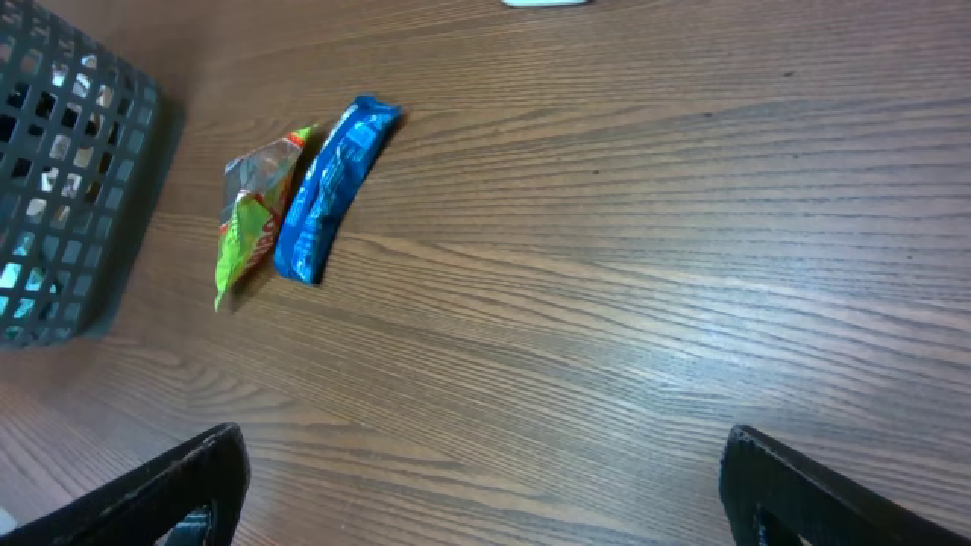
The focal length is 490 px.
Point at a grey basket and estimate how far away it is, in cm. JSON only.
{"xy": [88, 131], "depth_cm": 53.9}
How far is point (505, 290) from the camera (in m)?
0.38
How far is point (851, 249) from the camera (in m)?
0.28
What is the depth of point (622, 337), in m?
0.33
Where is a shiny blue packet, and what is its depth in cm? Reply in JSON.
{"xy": [342, 164], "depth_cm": 45.3}
